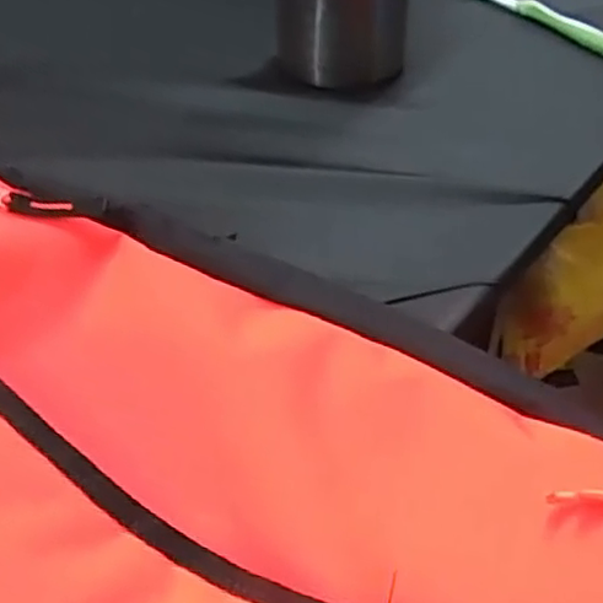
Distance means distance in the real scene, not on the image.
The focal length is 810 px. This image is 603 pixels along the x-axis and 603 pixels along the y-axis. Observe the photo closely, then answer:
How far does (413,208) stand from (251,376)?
17.5 centimetres

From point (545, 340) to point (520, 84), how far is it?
0.956 feet

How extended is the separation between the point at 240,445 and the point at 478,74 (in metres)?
0.382

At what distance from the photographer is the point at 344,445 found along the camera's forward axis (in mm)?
327

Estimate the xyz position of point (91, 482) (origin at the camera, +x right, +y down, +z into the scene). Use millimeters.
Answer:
(-74, 64, 288)

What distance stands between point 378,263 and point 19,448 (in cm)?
22.9

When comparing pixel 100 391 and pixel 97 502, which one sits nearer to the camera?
pixel 97 502

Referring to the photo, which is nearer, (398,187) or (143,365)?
(143,365)

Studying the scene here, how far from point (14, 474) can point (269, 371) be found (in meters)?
0.112

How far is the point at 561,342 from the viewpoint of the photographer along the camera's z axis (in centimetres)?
79.5

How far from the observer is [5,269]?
0.358 metres

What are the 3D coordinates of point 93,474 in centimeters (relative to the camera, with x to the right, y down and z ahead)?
(-7.4, 6.2, 28.9)

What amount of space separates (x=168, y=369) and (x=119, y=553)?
9.2 centimetres

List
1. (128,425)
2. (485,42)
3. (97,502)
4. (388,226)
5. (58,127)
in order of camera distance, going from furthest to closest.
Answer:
(485,42) → (58,127) → (388,226) → (128,425) → (97,502)

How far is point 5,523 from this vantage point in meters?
0.272

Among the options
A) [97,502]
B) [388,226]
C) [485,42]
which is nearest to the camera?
[97,502]

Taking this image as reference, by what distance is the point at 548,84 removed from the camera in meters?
0.589

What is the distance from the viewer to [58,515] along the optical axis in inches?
10.91

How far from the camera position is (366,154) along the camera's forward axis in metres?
0.512

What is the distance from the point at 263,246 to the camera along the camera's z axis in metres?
0.449

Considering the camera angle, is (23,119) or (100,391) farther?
(23,119)

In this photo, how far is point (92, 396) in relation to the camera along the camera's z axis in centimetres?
33.7

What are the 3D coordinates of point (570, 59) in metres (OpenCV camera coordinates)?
(0.206, -0.185, 0.610)
